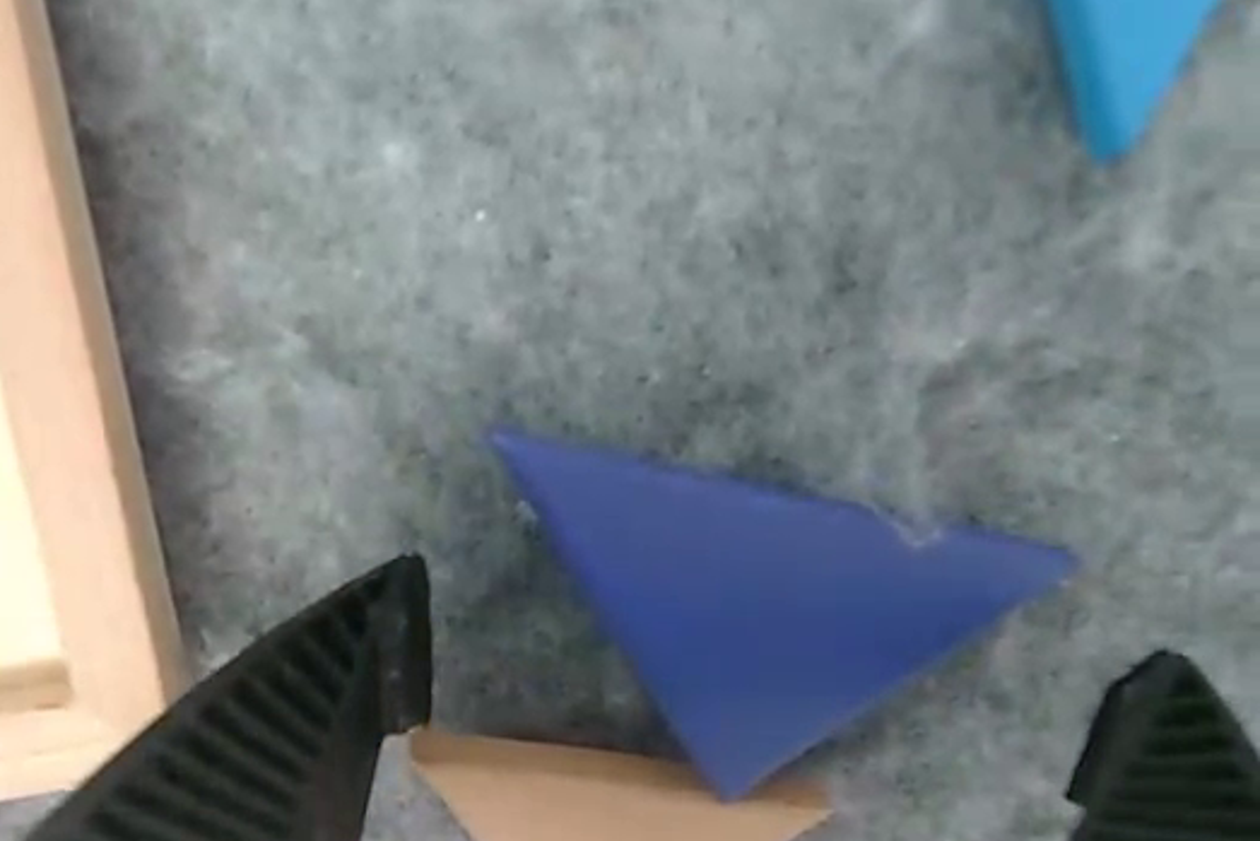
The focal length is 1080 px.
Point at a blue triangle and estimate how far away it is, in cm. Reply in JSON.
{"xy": [769, 610], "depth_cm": 11.7}
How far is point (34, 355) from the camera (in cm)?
11.2
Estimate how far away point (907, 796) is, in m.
0.129
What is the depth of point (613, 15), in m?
0.113
